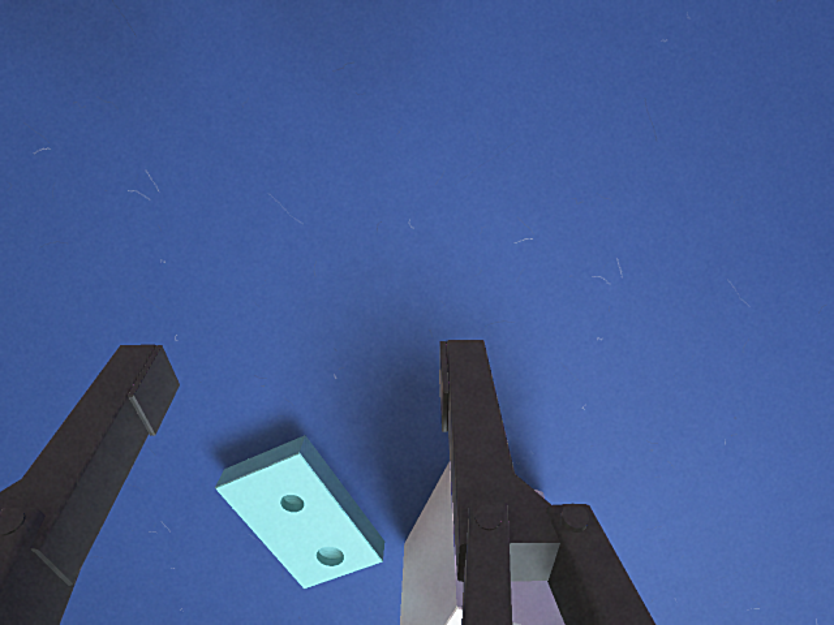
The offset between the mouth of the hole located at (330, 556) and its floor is 4 mm.
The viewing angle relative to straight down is 25°.
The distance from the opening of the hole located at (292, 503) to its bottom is 5 mm.
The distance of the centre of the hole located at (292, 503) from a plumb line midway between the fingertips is 120 mm.
